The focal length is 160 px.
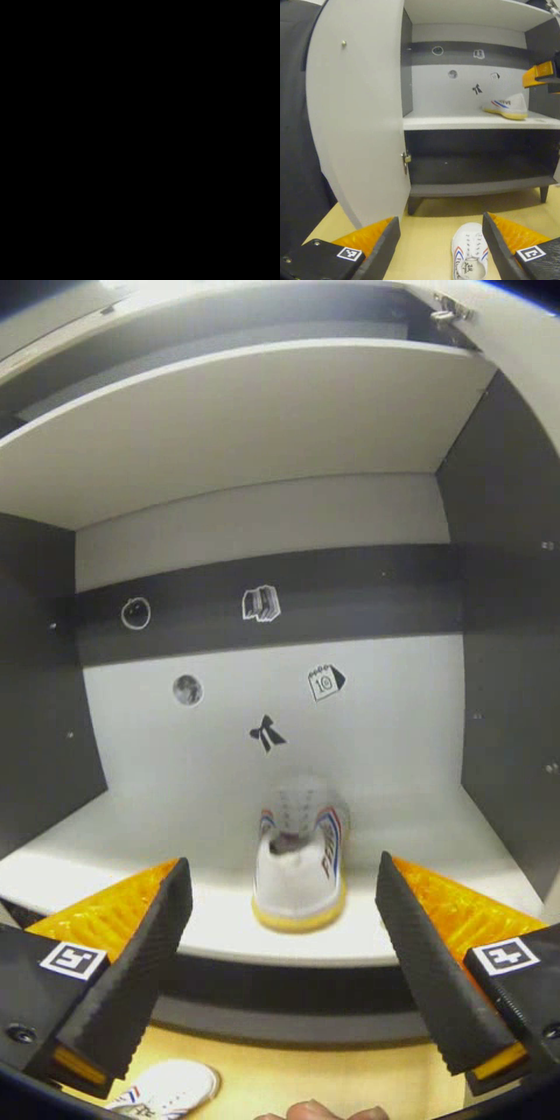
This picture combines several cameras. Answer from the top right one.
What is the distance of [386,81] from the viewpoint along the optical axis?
0.956ft

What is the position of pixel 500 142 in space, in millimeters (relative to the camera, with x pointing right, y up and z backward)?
(340, -10, -612)

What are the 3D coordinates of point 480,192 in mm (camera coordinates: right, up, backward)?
(157, -162, -383)

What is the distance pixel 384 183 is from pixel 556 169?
496 millimetres

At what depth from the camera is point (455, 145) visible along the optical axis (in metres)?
0.637

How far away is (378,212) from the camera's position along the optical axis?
0.747 feet

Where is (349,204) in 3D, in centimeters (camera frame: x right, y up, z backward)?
(-8.5, -8.3, -15.9)

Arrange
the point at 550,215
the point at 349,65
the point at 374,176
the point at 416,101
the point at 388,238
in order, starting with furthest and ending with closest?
the point at 416,101, the point at 550,215, the point at 374,176, the point at 349,65, the point at 388,238

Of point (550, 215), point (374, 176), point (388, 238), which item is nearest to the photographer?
point (388, 238)

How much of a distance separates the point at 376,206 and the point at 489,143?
0.542 m

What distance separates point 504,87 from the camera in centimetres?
58.0

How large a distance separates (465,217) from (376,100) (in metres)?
0.446

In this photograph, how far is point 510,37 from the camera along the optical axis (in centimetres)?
48.8

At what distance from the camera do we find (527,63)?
51.9 cm

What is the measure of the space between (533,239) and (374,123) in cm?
26.1

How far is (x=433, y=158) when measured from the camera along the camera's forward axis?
61.4 centimetres

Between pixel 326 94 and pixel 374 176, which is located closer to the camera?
pixel 326 94

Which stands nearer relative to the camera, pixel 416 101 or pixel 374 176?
pixel 374 176

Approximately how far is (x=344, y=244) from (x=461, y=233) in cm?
36.7

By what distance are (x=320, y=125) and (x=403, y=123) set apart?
29.1 cm

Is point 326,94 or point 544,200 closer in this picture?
point 326,94

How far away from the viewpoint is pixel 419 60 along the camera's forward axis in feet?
1.905

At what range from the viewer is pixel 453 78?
594 mm
